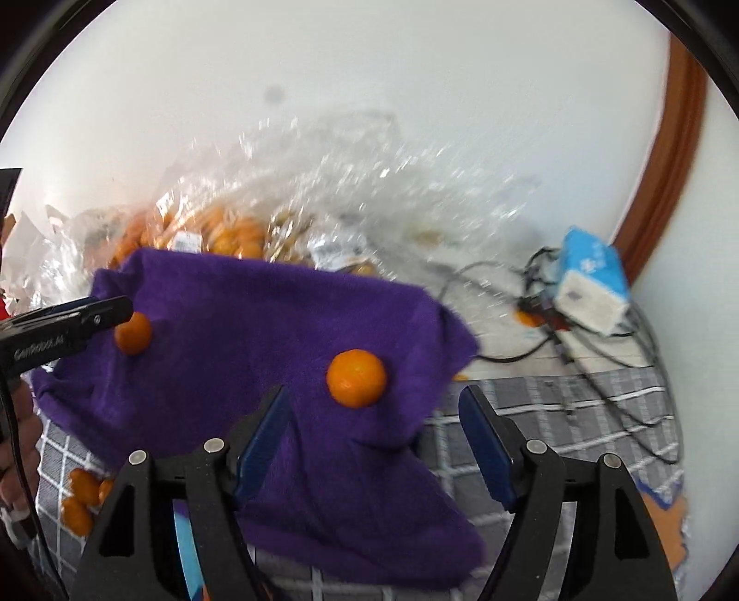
Prompt: Let me know the depth of the spot at (560,378). In centimetres, please. Just the number.
Response: 21.8

Prompt: Tell me if the spot at (501,392) is nearer to the camera than 13 centimeters. Reply YES or NO.
Response: NO

Prompt: For the spot at (186,148) and the spot at (201,387), whose distance to the camera is larger?
Response: spot at (186,148)

